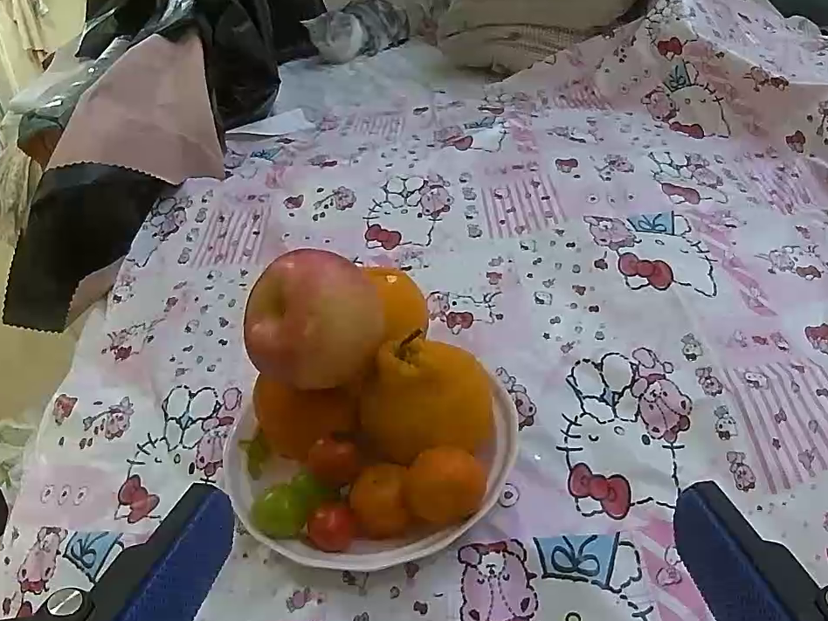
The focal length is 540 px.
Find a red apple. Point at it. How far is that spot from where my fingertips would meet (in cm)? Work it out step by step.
Where the fingertips would meet: at (457, 483), depth ≈ 12.9 cm
Red apple: at (312, 318), depth ≈ 27.3 cm
Ahead = object depth − fingertip depth = 27.3 − 12.9 = 14.4 cm
Right of the fingertips ≈ -7.4 cm
Down from the fingertips ≈ -4.5 cm
Straight-line distance = √(ahead² + right² + down²) = √(14.4² + (-7.4)² + (-4.5)²) = 16.8 cm
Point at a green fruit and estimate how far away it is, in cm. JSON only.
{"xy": [281, 507], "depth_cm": 29.0}
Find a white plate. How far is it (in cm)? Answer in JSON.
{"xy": [506, 445], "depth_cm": 33.9}
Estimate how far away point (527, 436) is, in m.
0.36
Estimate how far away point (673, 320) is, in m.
0.41
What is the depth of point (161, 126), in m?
0.59
